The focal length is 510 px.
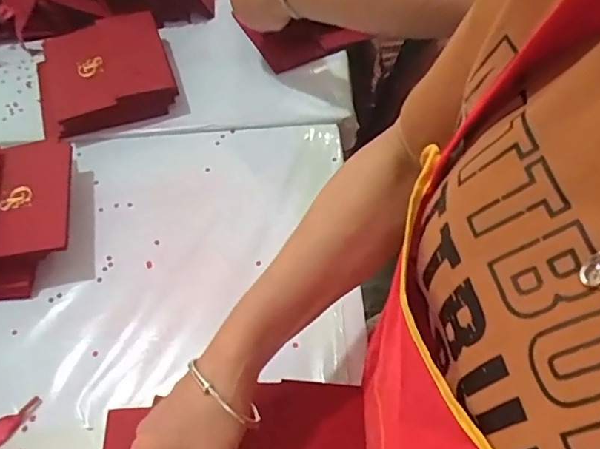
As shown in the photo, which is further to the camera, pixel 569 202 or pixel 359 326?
pixel 359 326

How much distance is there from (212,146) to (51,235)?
0.209 meters

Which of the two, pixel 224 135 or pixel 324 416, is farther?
pixel 224 135

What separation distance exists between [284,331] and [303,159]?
11.53 inches

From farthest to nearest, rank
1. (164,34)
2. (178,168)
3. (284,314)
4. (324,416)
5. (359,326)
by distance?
(164,34) → (178,168) → (359,326) → (324,416) → (284,314)

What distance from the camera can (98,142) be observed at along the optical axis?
607 mm

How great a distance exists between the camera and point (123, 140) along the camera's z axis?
0.609 m

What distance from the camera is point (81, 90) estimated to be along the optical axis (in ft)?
2.016

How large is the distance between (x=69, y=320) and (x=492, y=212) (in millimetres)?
433

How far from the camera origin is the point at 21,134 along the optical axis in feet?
2.103

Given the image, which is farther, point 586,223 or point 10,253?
point 10,253

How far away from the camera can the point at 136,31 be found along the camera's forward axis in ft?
2.142

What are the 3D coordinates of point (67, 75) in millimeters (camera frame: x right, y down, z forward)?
(-291, -185, 643)

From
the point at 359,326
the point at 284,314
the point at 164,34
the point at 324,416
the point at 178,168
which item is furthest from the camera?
the point at 164,34

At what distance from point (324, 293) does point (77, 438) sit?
0.847 feet

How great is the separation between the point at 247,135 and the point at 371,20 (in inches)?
7.56

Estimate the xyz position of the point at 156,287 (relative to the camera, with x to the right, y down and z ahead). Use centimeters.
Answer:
(-14.1, 6.2, 49.4)

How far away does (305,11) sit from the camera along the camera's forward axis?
0.523 metres

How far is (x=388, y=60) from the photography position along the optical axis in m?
0.703

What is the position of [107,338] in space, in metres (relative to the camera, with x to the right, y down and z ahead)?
(-0.182, 0.108, 0.468)

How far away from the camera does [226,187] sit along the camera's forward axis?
57.0 cm

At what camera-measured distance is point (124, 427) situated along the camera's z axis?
1.372ft

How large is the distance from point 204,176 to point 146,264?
0.125m
